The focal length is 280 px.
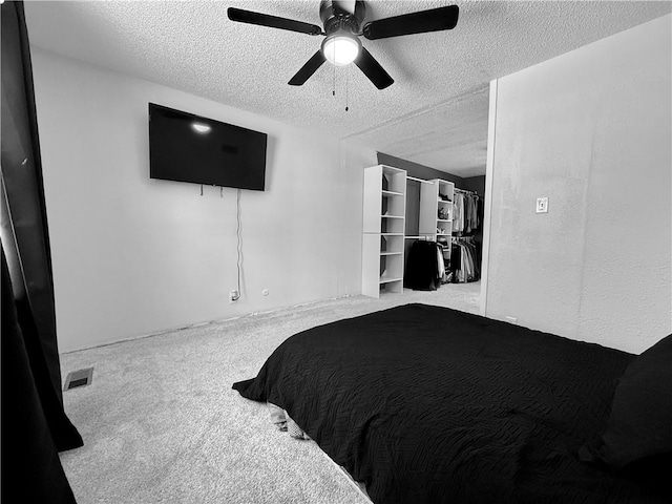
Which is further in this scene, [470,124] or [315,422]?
[470,124]

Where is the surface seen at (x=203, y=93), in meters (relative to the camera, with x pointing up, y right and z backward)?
(1.53, -1.28, -2.71)

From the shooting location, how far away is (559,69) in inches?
82.0

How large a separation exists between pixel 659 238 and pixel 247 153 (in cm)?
336

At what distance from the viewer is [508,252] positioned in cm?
238

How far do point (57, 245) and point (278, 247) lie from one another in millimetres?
1941

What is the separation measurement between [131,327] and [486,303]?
3179mm

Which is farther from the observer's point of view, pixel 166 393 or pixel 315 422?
pixel 166 393

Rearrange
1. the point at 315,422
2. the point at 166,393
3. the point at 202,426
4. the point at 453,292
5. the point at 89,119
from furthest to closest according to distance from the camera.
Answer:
the point at 453,292
the point at 89,119
the point at 166,393
the point at 202,426
the point at 315,422

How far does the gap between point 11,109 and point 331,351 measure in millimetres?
1627

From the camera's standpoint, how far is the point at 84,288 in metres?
2.28

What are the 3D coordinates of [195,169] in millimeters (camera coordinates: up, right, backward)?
(790, -1344, -2688)

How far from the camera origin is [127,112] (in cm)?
241

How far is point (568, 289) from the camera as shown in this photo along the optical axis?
6.81 ft

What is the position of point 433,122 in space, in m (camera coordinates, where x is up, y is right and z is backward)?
(1.52, 1.14, -3.28)

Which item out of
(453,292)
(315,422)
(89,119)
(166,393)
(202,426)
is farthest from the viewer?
(453,292)

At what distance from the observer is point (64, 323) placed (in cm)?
221

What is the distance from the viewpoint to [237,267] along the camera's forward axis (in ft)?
10.3

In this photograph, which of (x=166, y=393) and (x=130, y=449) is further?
(x=166, y=393)

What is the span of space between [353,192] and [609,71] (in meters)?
2.84

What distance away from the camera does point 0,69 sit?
1.06 metres

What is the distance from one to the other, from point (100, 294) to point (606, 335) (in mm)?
3850

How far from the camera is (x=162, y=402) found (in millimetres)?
1601
